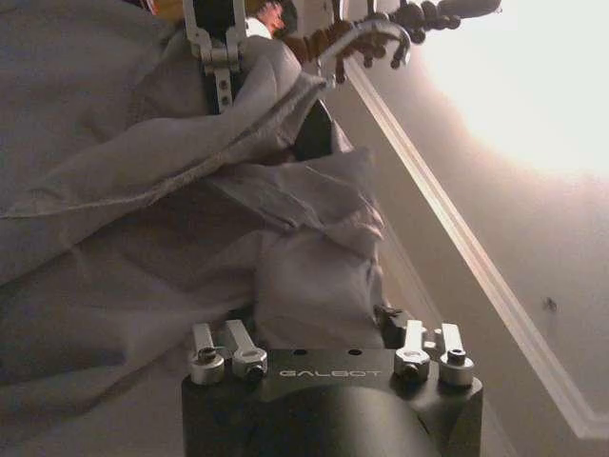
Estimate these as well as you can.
Can you tell how far the point at (429,23) is from the camera (feet)?

3.1

Camera-to-point at (549,371) range (feet)?

5.9

How far is the point at (514,323) from me, looking through this camera (feet)?

6.2

Estimate, in the real 3D scene, the distance from the point at (514,323) to the point at (429,23). Use feet.

5.2

